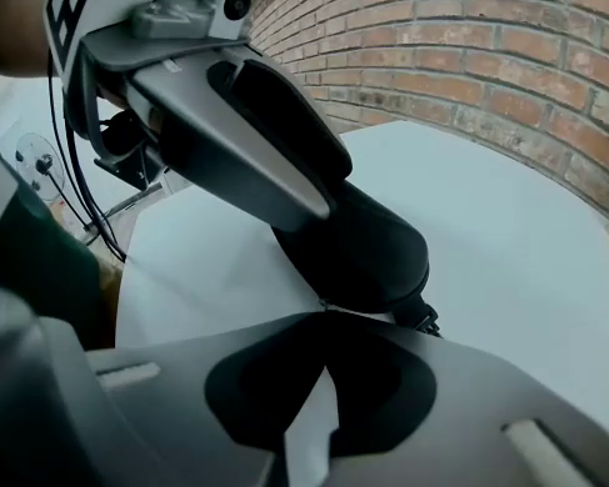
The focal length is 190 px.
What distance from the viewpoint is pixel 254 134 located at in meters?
0.06

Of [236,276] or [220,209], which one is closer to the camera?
[236,276]

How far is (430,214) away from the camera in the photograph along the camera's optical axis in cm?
16.7

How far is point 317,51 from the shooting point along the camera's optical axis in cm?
50.4

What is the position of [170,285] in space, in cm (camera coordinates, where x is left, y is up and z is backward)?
(12.1, -4.0, -15.6)

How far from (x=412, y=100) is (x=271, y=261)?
1.627 feet

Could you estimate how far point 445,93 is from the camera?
25.8cm

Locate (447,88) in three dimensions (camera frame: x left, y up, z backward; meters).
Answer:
(-0.295, 0.324, -0.250)

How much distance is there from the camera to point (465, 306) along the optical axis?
10.5 centimetres

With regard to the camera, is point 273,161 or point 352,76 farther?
point 352,76

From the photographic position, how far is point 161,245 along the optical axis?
19.2 cm

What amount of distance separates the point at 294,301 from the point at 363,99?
24.36 inches

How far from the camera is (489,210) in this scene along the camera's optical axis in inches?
6.03

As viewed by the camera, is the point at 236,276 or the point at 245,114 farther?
the point at 236,276

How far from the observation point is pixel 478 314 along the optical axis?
0.10 m

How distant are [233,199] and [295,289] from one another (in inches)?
3.51

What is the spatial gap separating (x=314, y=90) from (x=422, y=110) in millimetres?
520
